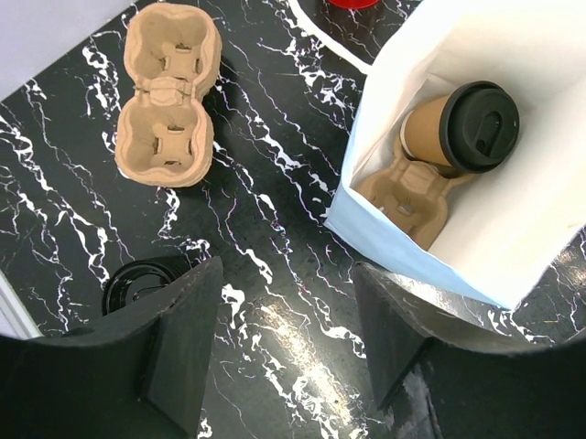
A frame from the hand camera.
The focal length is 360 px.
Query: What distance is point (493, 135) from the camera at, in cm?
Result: roughly 34.3 centimeters
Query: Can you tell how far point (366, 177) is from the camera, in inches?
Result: roughly 16.9 inches
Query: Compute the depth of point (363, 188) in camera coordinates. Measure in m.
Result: roughly 0.428 meters
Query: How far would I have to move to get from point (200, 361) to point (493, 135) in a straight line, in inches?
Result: roughly 13.6 inches
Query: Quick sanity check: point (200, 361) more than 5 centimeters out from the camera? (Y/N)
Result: Y
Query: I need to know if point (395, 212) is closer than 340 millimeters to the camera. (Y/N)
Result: N
